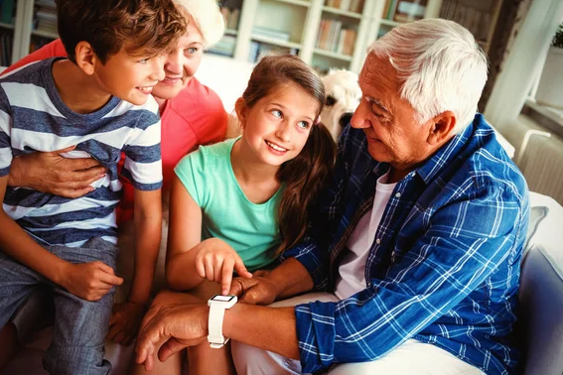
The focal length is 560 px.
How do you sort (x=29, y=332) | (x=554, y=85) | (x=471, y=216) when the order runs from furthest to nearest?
(x=554, y=85) > (x=29, y=332) > (x=471, y=216)

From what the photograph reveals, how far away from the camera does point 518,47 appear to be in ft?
10.6

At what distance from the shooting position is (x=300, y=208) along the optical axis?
5.19 feet

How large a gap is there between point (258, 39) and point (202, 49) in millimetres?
3076

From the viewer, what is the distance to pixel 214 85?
7.99ft

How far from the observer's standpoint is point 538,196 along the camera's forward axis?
1.72 meters

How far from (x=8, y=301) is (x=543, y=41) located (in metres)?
2.97

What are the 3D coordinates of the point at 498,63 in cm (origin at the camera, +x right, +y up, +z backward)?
(172, 98, -442)

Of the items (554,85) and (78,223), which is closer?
(78,223)

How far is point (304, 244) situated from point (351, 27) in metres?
3.49

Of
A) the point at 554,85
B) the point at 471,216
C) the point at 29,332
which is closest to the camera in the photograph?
the point at 471,216

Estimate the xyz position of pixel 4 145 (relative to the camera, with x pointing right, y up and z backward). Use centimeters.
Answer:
(-64, 10, -128)

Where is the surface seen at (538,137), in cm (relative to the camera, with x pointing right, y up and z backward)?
(125, 24, -272)

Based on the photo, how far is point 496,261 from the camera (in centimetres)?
118

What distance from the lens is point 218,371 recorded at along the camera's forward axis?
1.33 meters

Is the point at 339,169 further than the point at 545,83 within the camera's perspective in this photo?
No

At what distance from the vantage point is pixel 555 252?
136 centimetres

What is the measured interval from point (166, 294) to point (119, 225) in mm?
359

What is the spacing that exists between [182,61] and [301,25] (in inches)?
133

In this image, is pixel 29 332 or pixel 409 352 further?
pixel 29 332

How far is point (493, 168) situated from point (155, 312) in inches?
33.3

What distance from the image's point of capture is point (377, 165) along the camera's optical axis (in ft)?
4.93

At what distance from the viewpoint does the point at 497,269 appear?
1.25 m
